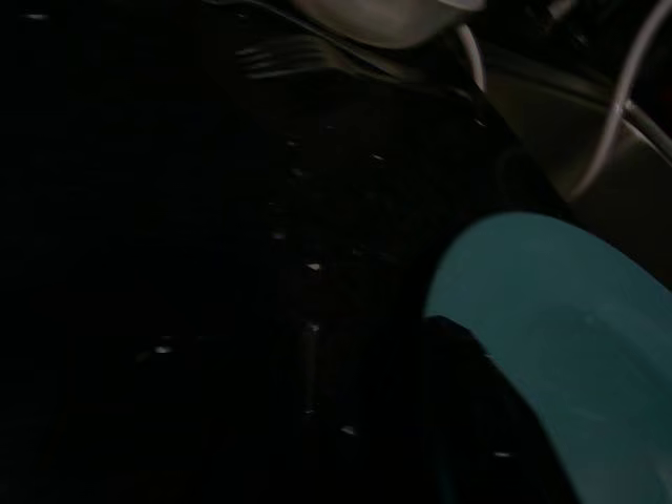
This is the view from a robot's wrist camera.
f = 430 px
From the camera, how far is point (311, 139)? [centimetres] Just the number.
17.5

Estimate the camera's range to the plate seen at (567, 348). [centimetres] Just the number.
17.3

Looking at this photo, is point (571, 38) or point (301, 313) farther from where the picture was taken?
point (571, 38)

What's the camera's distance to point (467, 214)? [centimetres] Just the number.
20.0

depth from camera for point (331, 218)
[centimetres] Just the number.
15.4

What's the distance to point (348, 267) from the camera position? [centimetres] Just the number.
14.4

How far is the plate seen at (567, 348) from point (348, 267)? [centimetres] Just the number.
10.0

